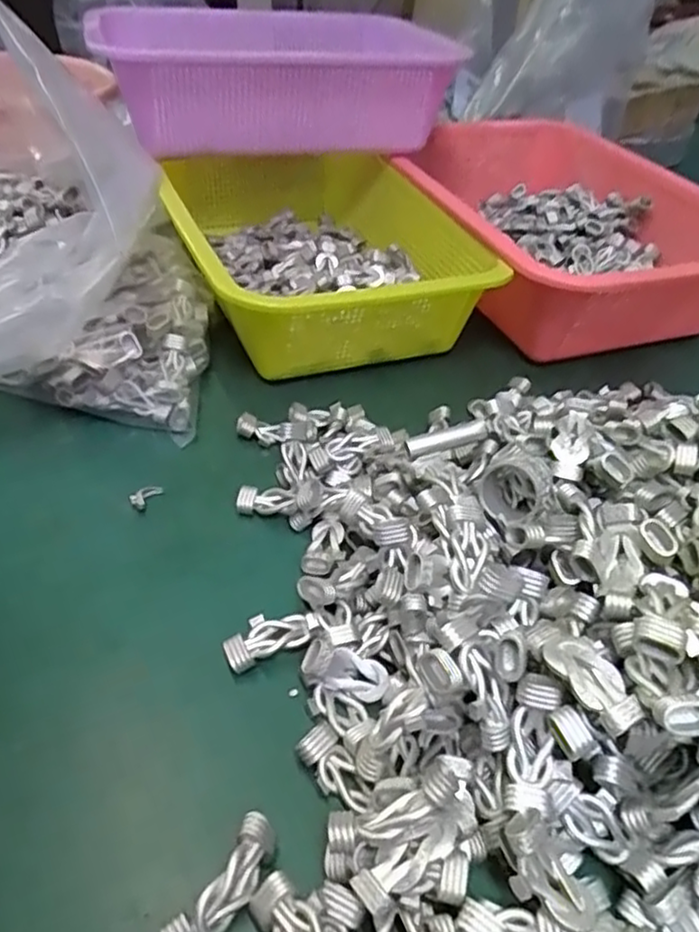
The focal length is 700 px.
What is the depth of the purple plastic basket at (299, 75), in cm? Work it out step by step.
Endpoints: (84, 40), (470, 52)
Real size: about 31.0 cm
Size in pixels = sqrt((470 - 84)^2 + (52 - 40)^2) = 386 px
Depth = focal length * real size / size in pixels = 700 * 31.0 / 386 = 56.2 cm
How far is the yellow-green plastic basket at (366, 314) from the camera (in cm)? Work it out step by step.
Endpoints: (198, 269), (504, 263)
Real size: about 22.1 cm
Size in pixels = sqrt((504 - 198)^2 + (269 - 263)^2) = 306 px
Depth = focal length * real size / size in pixels = 700 * 22.1 / 306 = 50.6 cm
